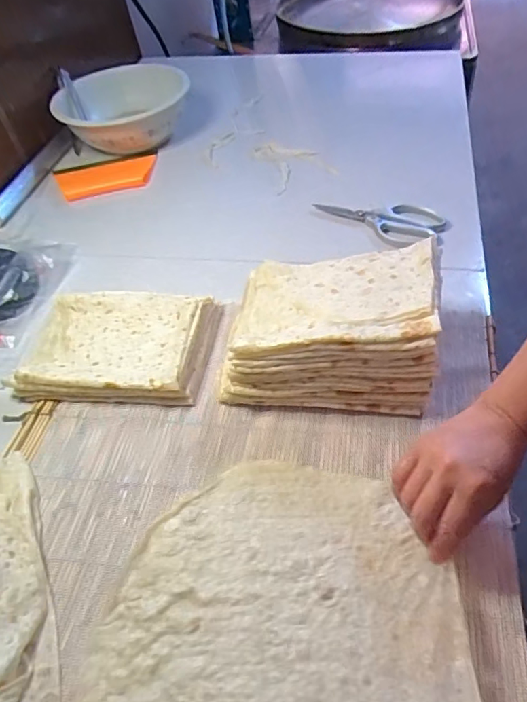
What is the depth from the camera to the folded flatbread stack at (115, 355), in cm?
62.4
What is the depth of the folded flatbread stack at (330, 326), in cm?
57.2
